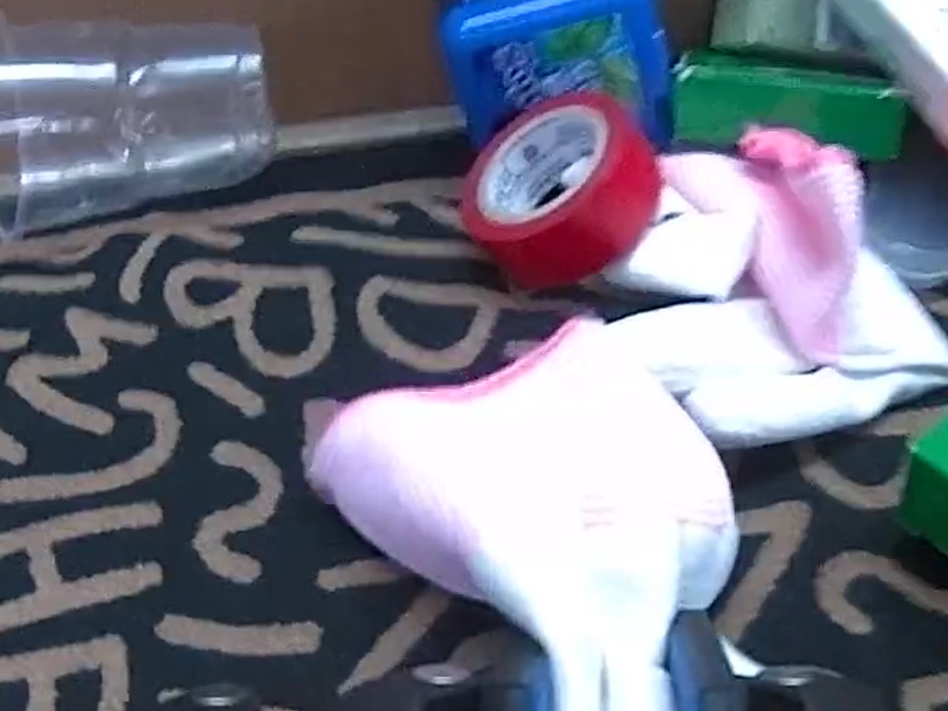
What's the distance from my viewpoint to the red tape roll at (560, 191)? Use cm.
about 22.9 centimetres
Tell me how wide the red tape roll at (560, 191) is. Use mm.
about 45 millimetres
